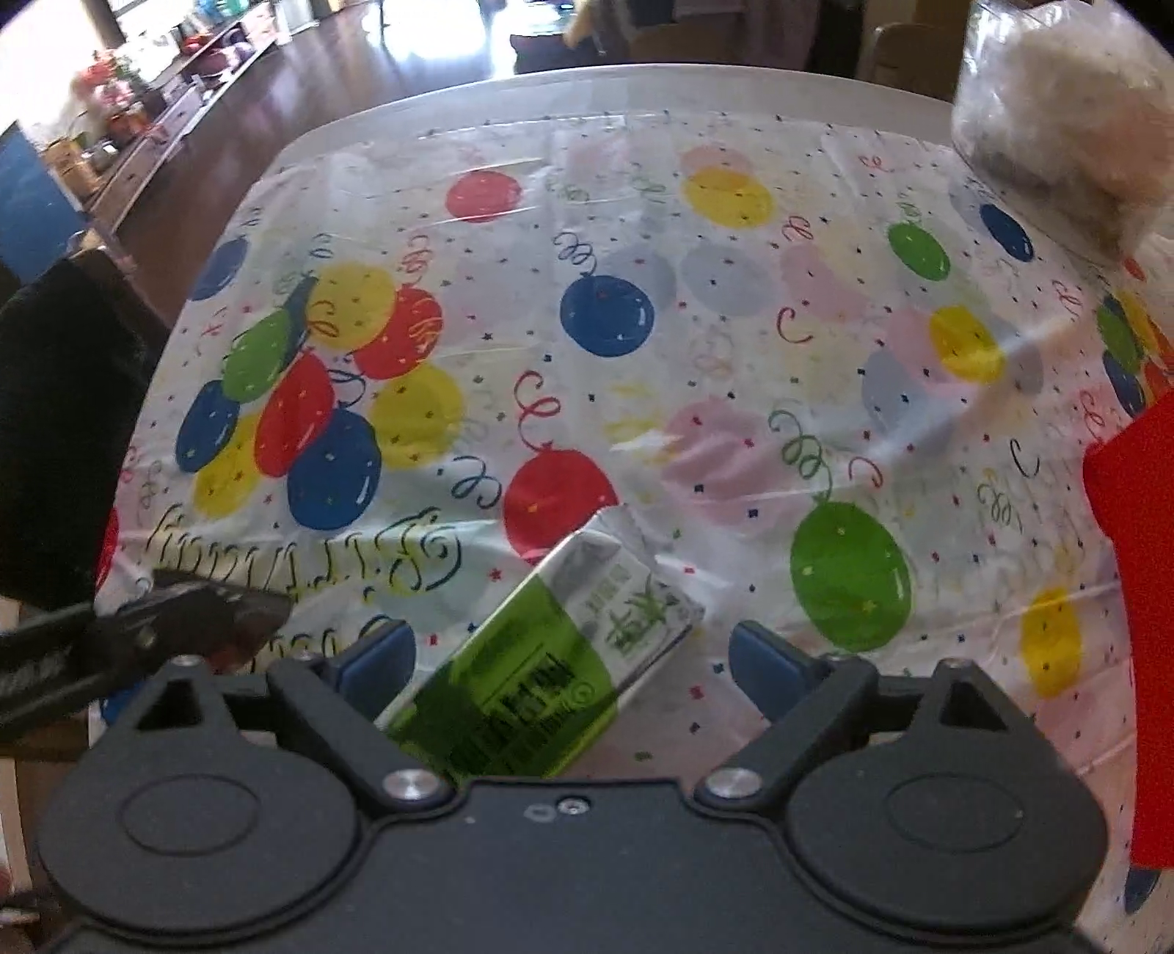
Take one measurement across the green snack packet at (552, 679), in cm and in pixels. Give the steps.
Real span: about 4.4 cm
Edge pixels: (491, 615), (602, 731)
Span in the image = sqrt((602 - 491)^2 + (731 - 615)^2) = 161 px
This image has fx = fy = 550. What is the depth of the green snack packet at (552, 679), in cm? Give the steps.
Depth = focal length * real span / span in the image = 550 * 4.4 / 161 = 15.0 cm
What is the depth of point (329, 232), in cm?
24.9
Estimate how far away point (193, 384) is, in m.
0.22
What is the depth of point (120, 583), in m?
0.18
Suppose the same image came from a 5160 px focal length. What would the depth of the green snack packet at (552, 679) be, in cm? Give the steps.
Depth = focal length * real span / span in the image = 5160 * 4.4 / 161 = 141.0 cm
